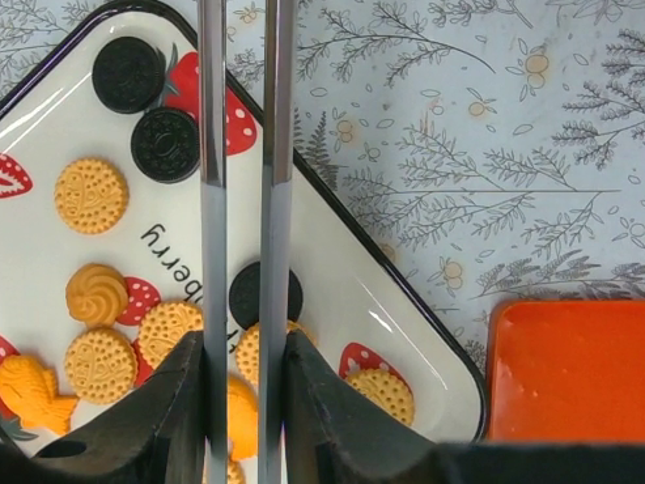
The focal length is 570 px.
From the viewpoint of this photo, point (432, 122) is 35.7 cm away.
From the lens, point (347, 59) is about 35.8 cm away.
The distance between the lens and point (189, 75) is 35.5 cm.
The camera sees point (390, 41) at a depth of 35.8 cm.
Given point (385, 432) and point (408, 249), the farther one from the lens is point (408, 249).
Seen from the camera, point (408, 340) lies at a depth of 35.2 cm.
The straight-line distance between point (432, 122) and point (408, 340) is 13.3 cm.
